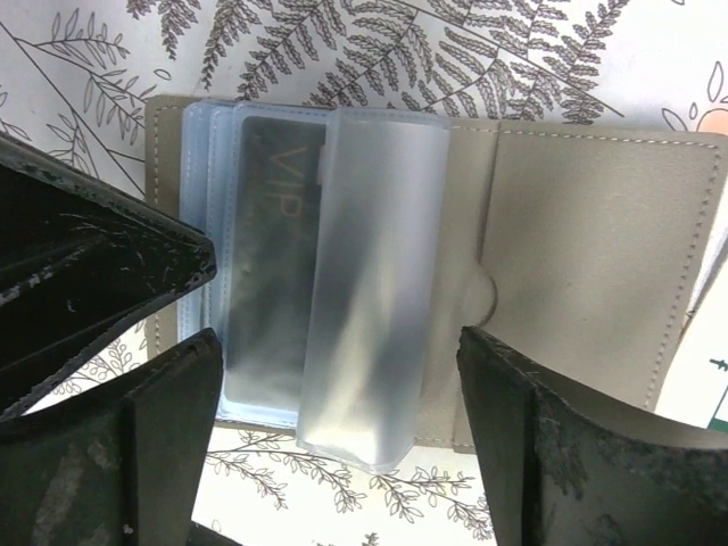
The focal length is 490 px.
The z-distance from the camera to the card holder at (584, 251) is 6.0 inches.
Along the camera's viewing axis, the dark card marked VIP at (271, 262) is 5.4 inches out.
For the spot at pixel (247, 448) versus the spot at pixel (198, 471), the deeper object is the spot at pixel (247, 448).
The distance from the camera to the spot at pixel (593, 75) is 5.6 inches.
The spot at pixel (463, 34) lies at roughly 5.5 inches from the camera.
The depth of the spot at pixel (203, 342) is 5.1 inches.
Depth comparison of the spot at pixel (317, 151) and the spot at pixel (175, 380): the farther is the spot at pixel (317, 151).
Measured in 3D, the distance from the card holder at (584, 251) to the dark card marked VIP at (271, 262) is 3.7 inches.
